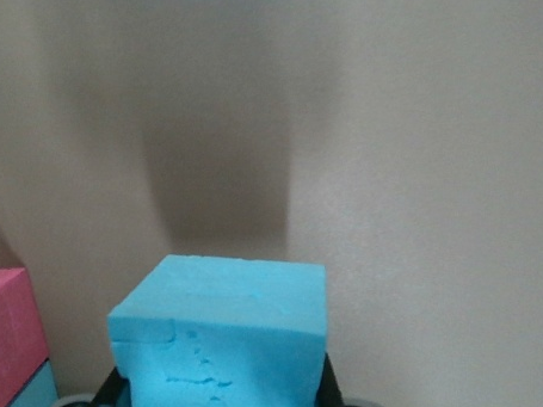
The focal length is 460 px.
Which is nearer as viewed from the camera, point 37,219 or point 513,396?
point 37,219

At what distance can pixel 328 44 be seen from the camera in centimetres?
22.9

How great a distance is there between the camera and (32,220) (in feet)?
0.84

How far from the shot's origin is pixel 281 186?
0.25 meters

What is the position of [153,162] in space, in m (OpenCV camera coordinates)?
(-0.063, -0.022, 0.247)

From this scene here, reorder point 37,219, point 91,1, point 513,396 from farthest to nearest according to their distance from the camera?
point 513,396 → point 37,219 → point 91,1

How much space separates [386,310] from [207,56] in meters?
0.17

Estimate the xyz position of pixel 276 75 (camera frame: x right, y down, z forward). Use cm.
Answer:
(0.2, -6.4, 23.4)

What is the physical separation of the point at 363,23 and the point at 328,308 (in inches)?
6.04

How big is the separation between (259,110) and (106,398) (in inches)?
6.22

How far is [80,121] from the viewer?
24.1 cm

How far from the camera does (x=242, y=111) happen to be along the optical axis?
0.782 feet

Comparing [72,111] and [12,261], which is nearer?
[72,111]

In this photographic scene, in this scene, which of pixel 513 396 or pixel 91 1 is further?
pixel 513 396

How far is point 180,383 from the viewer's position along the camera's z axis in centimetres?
12.6

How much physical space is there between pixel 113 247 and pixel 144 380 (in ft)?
0.48

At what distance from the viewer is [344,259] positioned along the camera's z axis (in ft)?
0.85

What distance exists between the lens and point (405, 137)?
24.0 centimetres

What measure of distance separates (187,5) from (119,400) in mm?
182

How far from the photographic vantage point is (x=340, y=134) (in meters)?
0.24

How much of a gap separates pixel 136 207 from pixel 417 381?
0.20 metres

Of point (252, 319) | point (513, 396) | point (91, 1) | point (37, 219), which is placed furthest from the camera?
point (513, 396)

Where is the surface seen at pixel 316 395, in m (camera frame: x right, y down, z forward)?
(0.013, 0.055, 0.133)
